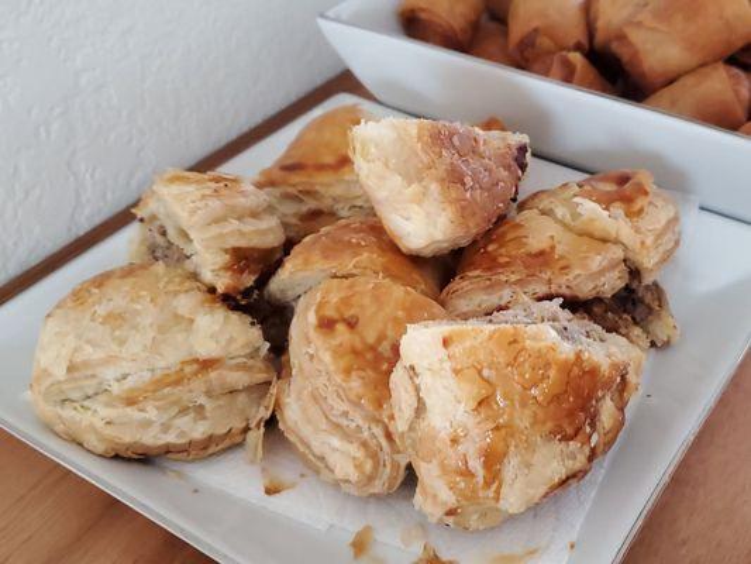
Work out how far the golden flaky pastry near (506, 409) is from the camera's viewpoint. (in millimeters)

The depth of the golden flaky pastry near (506, 409) is 331mm.

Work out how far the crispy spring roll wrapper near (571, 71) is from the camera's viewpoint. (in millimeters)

The depth of the crispy spring roll wrapper near (571, 71) is 471mm.

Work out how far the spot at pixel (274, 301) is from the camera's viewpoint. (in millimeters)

The depth of the spot at pixel (274, 301) is 395mm.

